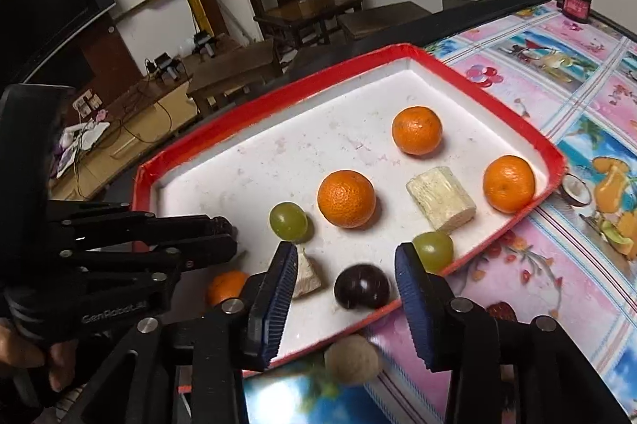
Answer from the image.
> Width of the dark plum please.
Roughly 3.0cm
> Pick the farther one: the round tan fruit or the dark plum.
The dark plum
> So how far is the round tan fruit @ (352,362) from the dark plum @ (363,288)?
Roughly 3.9cm
